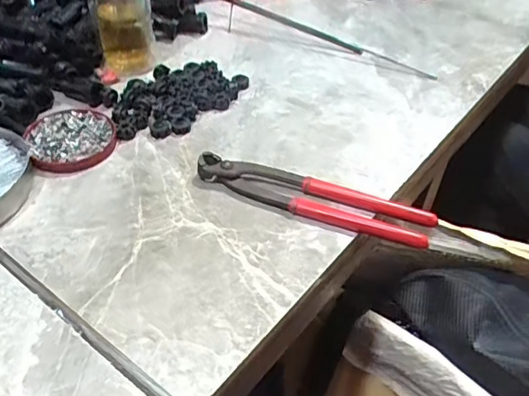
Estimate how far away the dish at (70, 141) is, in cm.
49.3
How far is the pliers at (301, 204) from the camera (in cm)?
43.6
